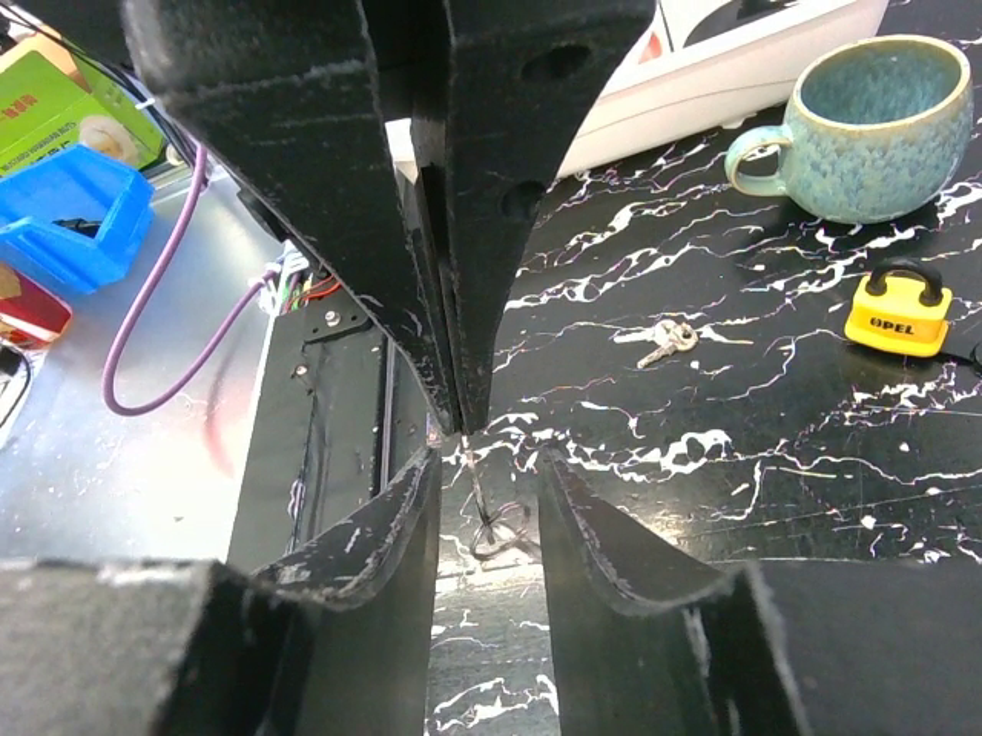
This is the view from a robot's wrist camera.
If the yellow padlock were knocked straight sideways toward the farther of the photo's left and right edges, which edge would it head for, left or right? left
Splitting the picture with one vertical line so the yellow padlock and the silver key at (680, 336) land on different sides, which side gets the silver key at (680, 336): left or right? left
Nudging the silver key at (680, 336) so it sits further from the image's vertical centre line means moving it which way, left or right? right
